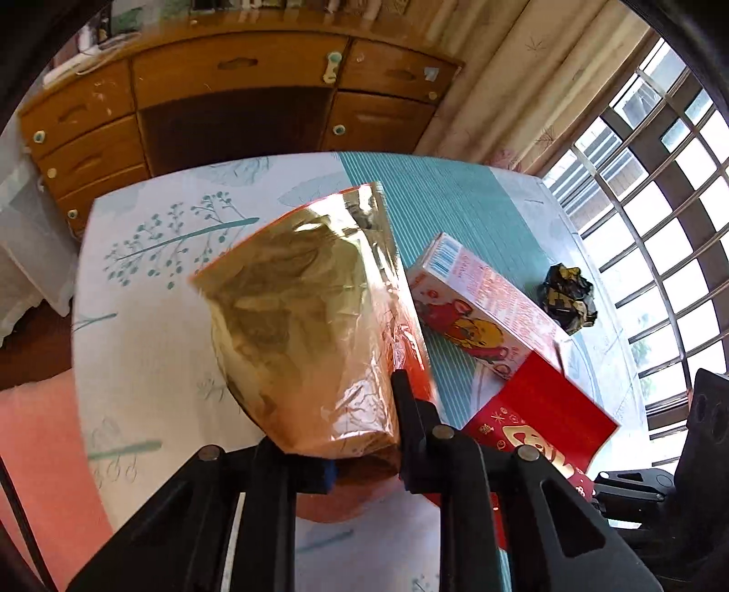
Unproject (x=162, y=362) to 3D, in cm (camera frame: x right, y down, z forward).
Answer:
(-12.0, 3.3, 13.5)

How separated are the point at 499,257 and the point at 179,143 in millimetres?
730

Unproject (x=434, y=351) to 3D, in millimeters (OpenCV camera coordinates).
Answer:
(50, 31, 192)

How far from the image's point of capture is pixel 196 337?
14.8cm

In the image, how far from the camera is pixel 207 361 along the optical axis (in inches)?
5.70

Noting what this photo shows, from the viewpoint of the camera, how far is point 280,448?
6.0 centimetres

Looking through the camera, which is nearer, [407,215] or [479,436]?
[479,436]

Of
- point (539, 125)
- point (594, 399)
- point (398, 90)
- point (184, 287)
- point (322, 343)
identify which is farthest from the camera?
point (398, 90)

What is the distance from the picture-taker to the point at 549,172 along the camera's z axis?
0.695 meters

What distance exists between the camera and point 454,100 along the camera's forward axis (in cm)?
61.2

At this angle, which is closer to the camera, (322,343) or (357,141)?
(322,343)

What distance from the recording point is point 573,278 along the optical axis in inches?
8.86

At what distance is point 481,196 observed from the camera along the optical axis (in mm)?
296

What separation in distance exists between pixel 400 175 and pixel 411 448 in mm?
260

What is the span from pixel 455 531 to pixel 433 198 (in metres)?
0.276

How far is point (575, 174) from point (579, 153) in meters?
0.088

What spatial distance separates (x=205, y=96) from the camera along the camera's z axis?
0.414 meters
